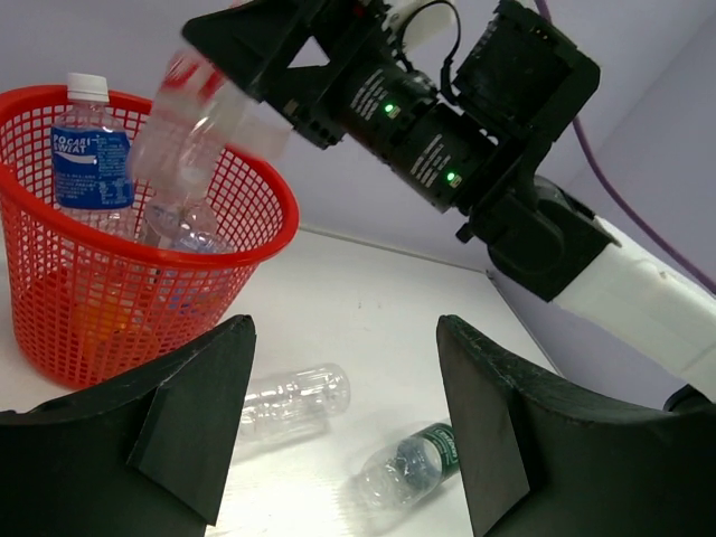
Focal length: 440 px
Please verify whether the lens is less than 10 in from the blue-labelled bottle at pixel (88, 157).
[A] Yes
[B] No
[B]
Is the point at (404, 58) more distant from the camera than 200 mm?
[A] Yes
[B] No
[A]
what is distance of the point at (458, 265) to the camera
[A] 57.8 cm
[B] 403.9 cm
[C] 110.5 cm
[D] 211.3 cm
[C]
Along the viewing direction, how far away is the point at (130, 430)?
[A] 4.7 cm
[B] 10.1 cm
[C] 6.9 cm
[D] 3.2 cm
[C]
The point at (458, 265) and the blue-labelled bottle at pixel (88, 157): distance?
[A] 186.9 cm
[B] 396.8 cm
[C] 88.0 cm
[C]
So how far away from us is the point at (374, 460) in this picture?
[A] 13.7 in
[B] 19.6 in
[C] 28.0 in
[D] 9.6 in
[B]
